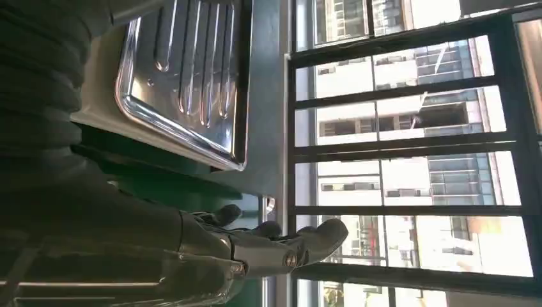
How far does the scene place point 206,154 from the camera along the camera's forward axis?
33.9cm

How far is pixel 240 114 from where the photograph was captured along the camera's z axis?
424mm

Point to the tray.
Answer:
[186,77]
